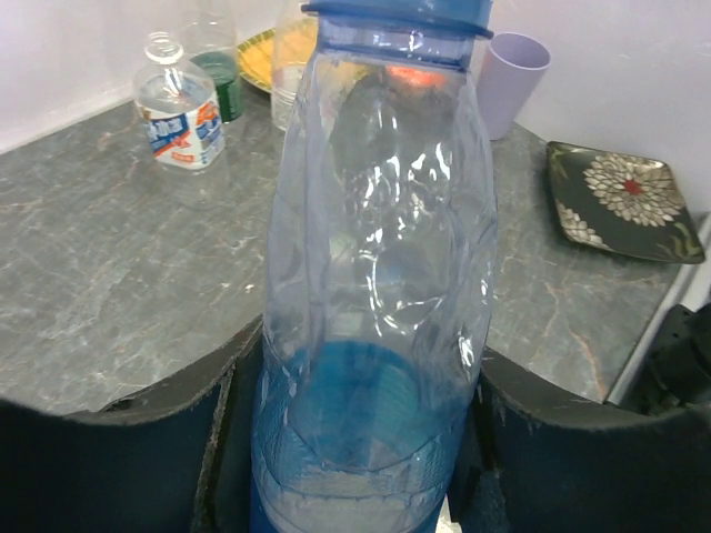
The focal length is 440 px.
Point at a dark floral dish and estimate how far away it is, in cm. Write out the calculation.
Location: (620, 204)
Edge pixels: (552, 191), (690, 216)
Span in the image = √((690 - 552)² + (216 - 191)²) = 140 px
Real span ≈ 19.3 cm
Depth = focal length · real span / span in the image = 440 · 19.3 / 140 = 60.7 cm
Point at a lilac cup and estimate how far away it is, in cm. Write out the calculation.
Location: (517, 60)
Edge pixels: (481, 69), (527, 98)
Span in the image = √((527 - 481)² + (98 - 69)²) = 54 px
Real span ≈ 7.4 cm
Depth = focal length · real span / span in the image = 440 · 7.4 / 54 = 60.3 cm
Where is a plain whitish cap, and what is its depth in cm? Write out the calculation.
Location: (163, 50)
Edge pixels: (144, 48), (182, 48)
Span in the image = 182 - 144 = 38 px
Real span ≈ 3.2 cm
Depth = focal length · real span / span in the image = 440 · 3.2 / 38 = 37.1 cm
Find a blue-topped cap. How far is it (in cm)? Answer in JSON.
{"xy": [460, 16], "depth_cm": 6.4}
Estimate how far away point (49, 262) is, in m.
0.46
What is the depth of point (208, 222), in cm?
50.9
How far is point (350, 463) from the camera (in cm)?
7.3
